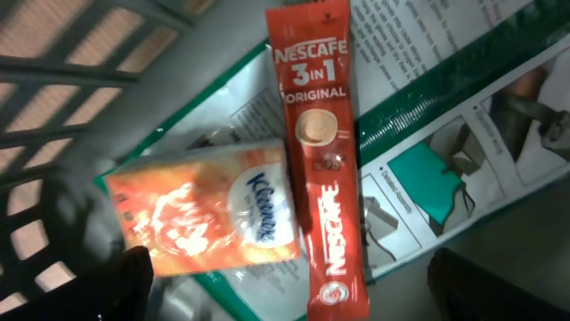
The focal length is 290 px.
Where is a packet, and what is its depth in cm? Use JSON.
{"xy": [205, 205], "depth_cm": 11.9}
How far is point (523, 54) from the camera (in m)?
0.12
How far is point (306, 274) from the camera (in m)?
0.16
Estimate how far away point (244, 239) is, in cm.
12.3
